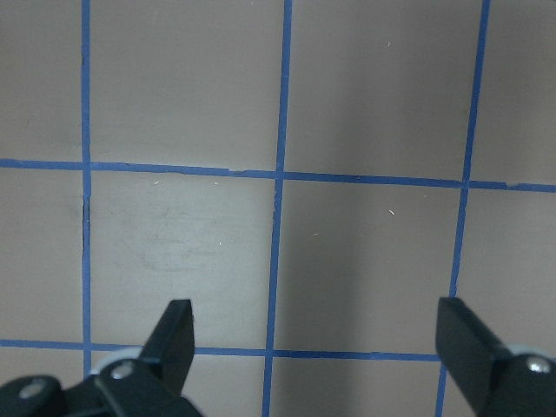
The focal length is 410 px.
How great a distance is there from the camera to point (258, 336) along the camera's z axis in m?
0.543

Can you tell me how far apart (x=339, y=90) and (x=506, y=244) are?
0.300m

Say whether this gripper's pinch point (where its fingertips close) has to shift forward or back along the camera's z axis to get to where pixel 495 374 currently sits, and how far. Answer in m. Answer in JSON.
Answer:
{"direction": "back", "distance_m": 0.054}

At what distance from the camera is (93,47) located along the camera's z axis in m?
0.486

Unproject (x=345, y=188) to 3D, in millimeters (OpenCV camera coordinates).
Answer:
(77, -25, 521)

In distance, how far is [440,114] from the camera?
20.19 inches

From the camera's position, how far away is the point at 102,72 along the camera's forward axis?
0.491 m

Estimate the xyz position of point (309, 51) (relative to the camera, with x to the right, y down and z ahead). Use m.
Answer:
(0.030, -0.190, 0.496)

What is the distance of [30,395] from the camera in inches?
3.53

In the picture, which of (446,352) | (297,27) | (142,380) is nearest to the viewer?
(142,380)

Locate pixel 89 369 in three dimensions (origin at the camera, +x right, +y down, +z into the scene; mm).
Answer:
(-260, 217, 540)

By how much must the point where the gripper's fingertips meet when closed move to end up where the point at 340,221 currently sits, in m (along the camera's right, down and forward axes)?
(0.061, -0.021, 0.367)

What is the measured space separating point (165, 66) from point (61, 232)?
24.7 cm

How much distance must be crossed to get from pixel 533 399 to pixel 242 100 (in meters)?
0.463

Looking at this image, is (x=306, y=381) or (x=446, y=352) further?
(x=306, y=381)

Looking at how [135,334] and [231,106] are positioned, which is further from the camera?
[135,334]

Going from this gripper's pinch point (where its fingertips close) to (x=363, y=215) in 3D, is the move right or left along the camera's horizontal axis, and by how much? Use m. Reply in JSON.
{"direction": "right", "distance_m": 0.090}

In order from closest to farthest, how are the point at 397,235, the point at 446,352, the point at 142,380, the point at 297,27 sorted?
1. the point at 142,380
2. the point at 446,352
3. the point at 297,27
4. the point at 397,235

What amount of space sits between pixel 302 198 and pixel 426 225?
0.544ft

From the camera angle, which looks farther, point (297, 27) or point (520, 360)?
point (297, 27)

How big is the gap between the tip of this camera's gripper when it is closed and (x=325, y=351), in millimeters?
422

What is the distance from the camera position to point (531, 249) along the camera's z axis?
54.2 cm

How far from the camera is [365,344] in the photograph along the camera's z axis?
55.0 centimetres

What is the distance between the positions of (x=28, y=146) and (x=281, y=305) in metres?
0.375

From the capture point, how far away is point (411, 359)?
556 millimetres

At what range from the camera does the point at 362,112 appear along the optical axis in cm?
50.9
